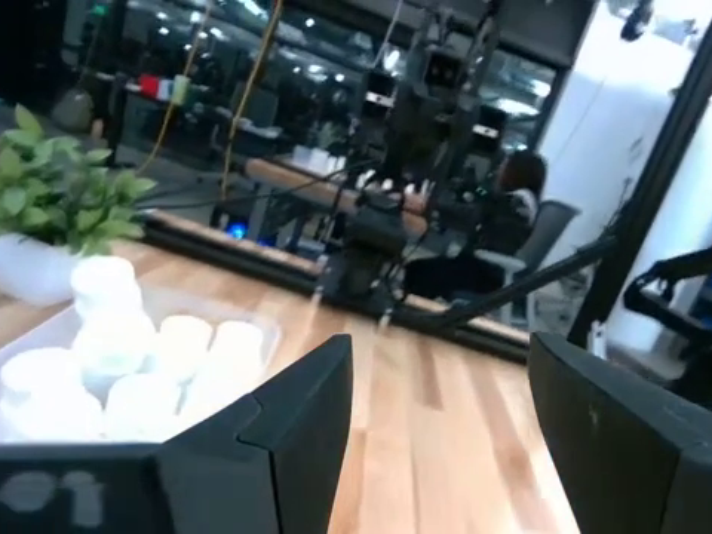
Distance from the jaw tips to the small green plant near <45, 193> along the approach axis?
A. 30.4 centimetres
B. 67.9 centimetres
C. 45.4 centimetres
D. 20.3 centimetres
A. 30.4 centimetres
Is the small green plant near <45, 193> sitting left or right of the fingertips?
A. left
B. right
A. left
